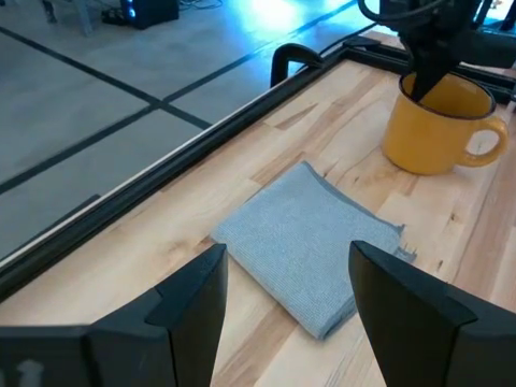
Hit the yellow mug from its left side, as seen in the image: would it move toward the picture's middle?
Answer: No
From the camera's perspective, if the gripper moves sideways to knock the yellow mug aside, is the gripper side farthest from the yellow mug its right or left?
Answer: Left
